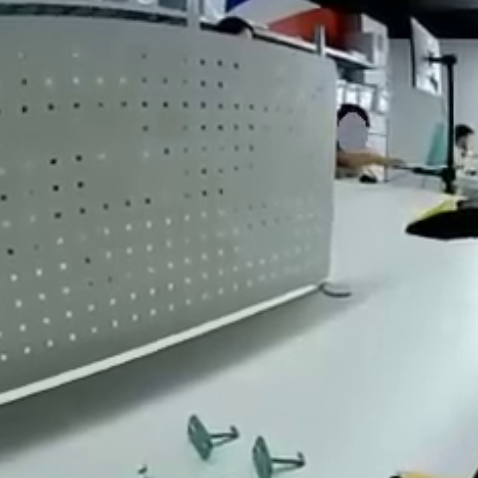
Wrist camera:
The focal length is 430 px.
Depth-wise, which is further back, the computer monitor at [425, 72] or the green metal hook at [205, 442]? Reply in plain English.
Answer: The computer monitor, I'd say.
